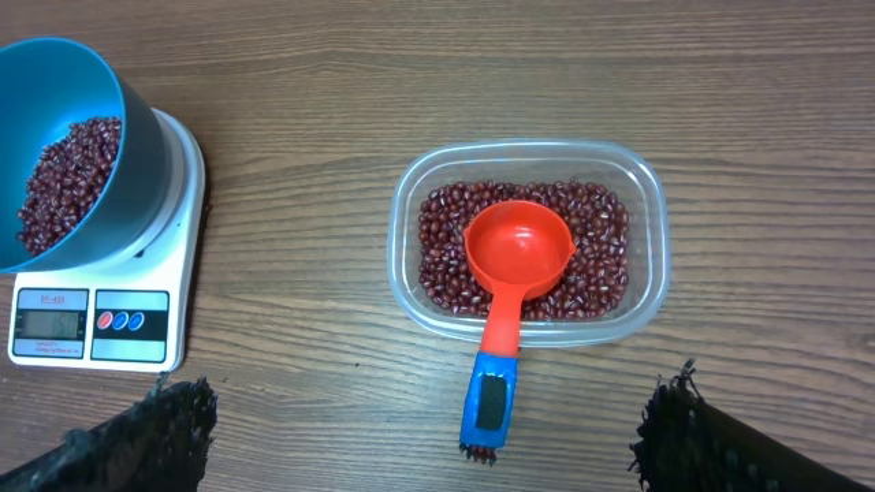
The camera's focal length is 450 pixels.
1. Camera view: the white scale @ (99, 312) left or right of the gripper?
Left, as far as I can tell.
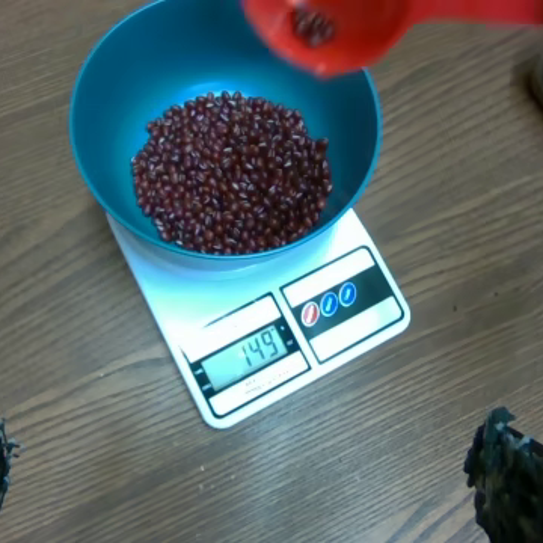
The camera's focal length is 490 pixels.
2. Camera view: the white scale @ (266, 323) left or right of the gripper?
Right, as far as I can tell.
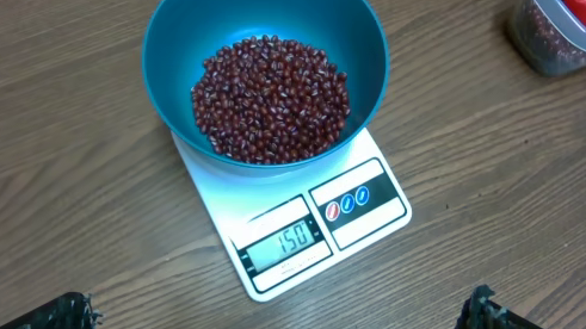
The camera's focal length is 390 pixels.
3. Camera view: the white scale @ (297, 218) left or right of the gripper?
Right, as far as I can tell.
